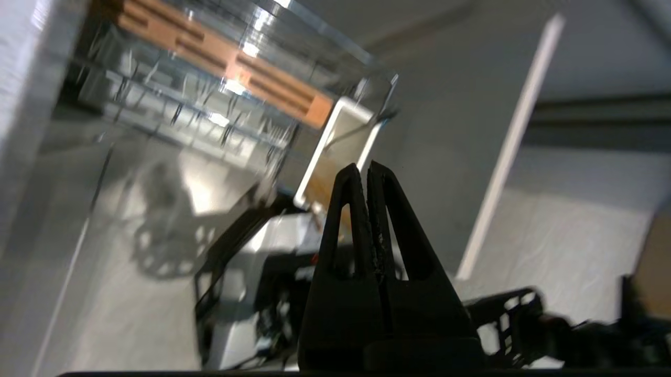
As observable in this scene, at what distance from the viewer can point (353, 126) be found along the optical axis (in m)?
0.520

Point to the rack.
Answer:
(220,89)
